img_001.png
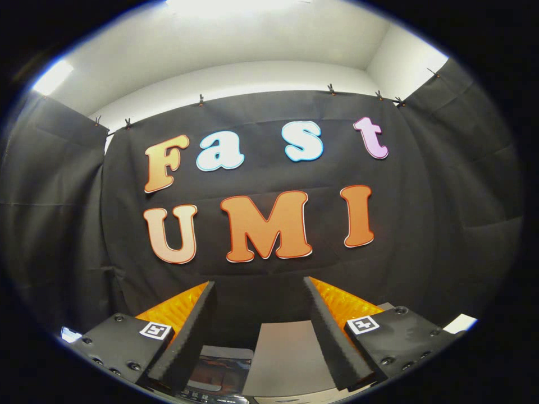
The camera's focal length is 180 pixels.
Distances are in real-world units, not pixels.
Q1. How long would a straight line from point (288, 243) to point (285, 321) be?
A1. About 15.6 inches.

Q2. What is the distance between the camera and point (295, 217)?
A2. About 28.6 inches.

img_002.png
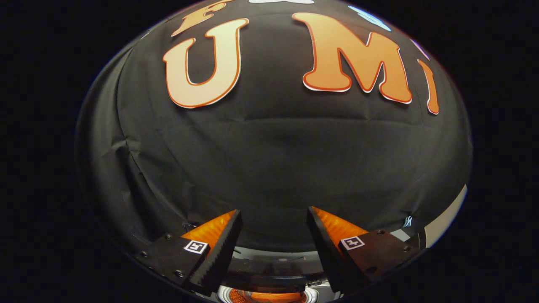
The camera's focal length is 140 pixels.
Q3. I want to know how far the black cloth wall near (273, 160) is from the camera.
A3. About 13.7 inches.

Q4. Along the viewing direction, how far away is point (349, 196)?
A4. About 14.6 inches.

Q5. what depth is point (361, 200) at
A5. About 14.7 inches.

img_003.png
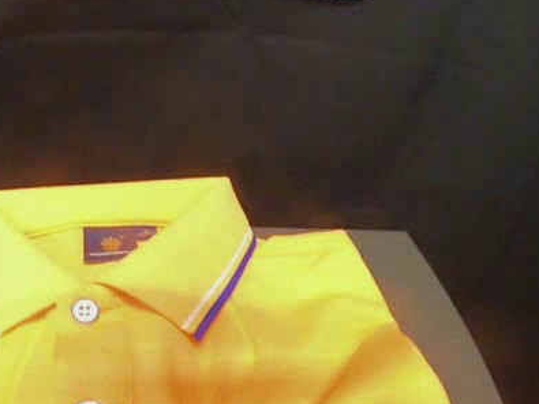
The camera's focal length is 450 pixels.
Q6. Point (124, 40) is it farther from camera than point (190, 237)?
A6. Yes.

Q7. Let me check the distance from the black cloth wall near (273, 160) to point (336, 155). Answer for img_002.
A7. About 6.3 inches.

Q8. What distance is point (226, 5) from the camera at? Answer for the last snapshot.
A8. About 20.7 inches.

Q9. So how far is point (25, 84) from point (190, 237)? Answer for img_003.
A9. About 17.5 inches.

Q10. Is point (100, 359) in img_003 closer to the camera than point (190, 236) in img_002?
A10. No.

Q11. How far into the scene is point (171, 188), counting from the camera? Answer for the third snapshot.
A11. About 9.2 inches.

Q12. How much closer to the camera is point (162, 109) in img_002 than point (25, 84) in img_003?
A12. 6.7 inches.

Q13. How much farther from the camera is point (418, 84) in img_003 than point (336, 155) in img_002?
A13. 13.3 inches.

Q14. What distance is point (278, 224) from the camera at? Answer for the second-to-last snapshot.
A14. About 18.1 inches.

